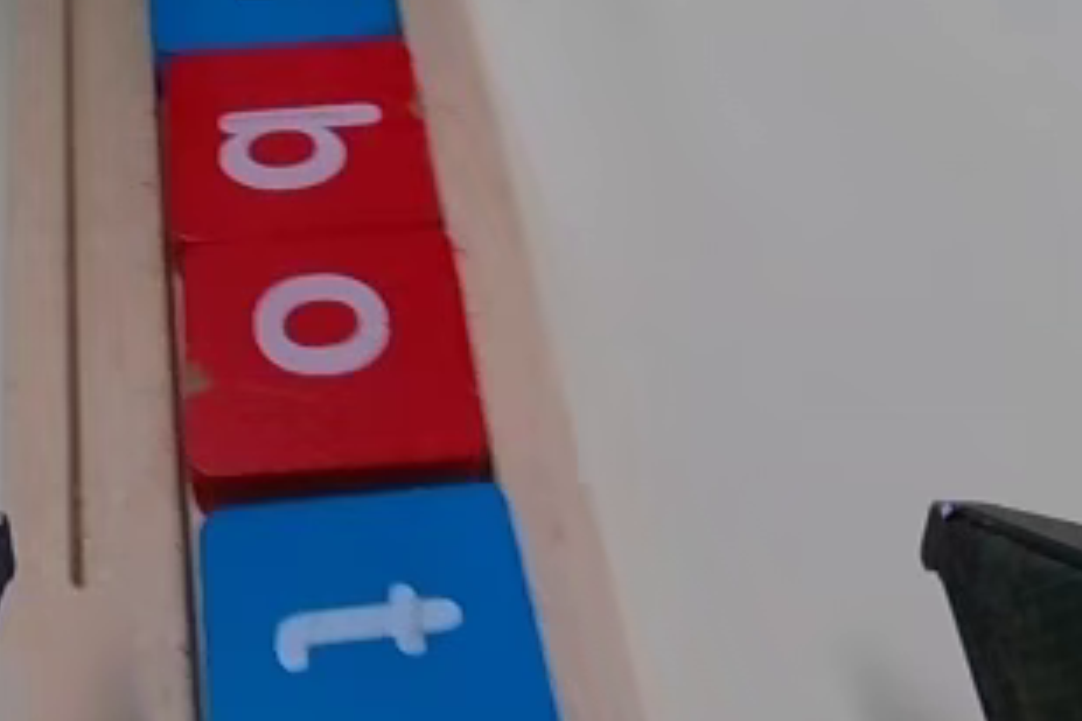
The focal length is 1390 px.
Operator: To group a napkin with the red block at pixel (327, 348), which side of the photo, left or right, should it be placed on?
Robot: Left.
Operator: Which way should the camera pan to push the red block at pixel (327, 348) further from the centre of the view, right or left?
Robot: Right.
